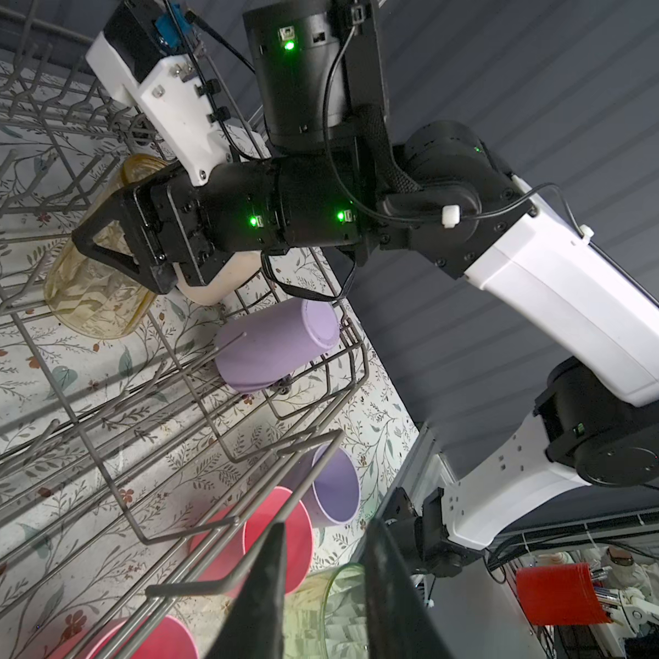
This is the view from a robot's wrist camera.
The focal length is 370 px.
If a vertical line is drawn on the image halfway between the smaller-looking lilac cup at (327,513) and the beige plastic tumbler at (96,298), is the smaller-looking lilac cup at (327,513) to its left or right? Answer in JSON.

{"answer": "right"}

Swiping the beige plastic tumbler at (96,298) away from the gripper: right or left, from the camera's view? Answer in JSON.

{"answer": "left"}

